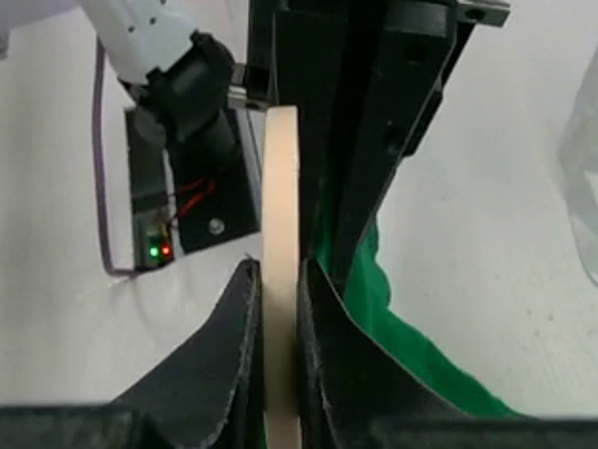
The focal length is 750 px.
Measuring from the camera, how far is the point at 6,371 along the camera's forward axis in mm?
638

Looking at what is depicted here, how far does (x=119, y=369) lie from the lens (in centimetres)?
61.6

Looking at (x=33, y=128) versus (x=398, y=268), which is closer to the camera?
(x=398, y=268)

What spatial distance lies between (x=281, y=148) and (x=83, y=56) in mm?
762

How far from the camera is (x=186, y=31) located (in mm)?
585

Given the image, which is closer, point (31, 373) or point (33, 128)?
point (31, 373)

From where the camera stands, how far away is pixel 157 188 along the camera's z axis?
0.712m

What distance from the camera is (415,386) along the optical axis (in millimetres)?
89

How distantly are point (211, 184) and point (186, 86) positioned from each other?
0.396 ft

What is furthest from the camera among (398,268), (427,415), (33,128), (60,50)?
(60,50)

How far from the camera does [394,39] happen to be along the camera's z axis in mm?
208

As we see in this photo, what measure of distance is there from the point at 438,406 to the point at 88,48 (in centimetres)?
83.8

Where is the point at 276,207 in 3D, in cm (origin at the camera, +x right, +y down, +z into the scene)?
(-0.4, -0.3, 13.9)

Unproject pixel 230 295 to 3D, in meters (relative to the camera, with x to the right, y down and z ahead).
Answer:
(-0.012, 0.012, 0.127)

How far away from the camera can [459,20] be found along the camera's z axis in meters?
0.219

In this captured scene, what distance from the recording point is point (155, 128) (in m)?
0.618

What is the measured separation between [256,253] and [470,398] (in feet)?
0.788
